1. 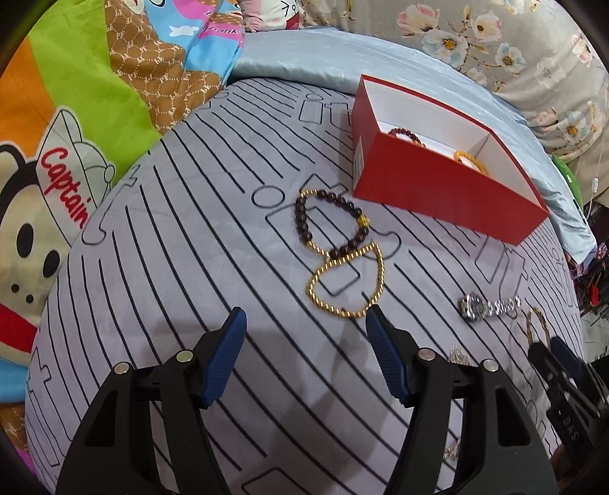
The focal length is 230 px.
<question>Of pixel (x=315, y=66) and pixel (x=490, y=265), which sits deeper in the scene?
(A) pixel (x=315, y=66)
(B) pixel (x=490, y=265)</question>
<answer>(A)</answer>
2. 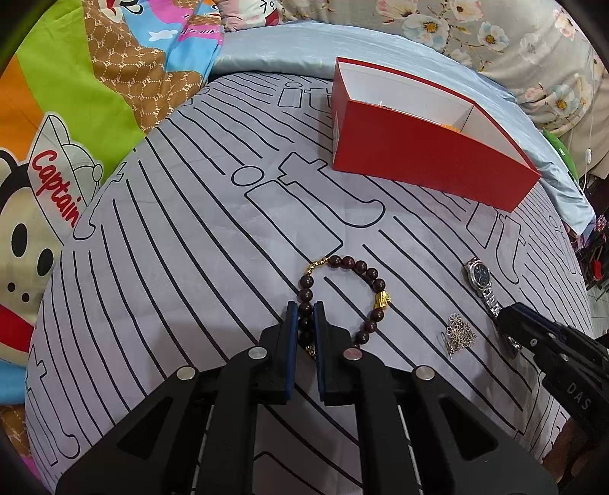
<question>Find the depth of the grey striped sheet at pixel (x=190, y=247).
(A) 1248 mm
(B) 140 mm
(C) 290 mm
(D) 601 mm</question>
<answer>(B)</answer>
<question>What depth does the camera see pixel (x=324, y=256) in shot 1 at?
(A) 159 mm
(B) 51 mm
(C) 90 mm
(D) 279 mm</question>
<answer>(A)</answer>
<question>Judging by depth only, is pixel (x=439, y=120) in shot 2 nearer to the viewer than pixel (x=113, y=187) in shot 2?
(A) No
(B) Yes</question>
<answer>(A)</answer>
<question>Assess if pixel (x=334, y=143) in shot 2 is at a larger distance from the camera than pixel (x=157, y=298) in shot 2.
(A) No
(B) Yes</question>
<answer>(B)</answer>
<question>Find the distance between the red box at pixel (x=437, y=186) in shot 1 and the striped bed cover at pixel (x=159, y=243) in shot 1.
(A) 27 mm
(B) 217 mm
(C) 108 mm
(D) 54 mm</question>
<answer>(B)</answer>
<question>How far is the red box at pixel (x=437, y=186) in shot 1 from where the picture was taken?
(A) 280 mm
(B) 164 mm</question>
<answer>(B)</answer>
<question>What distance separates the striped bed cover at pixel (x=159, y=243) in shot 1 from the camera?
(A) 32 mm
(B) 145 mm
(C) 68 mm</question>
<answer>(B)</answer>
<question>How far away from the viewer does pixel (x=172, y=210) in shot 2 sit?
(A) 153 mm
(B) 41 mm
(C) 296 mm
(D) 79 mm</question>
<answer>(A)</answer>
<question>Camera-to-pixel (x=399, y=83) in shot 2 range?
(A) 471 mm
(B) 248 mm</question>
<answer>(B)</answer>
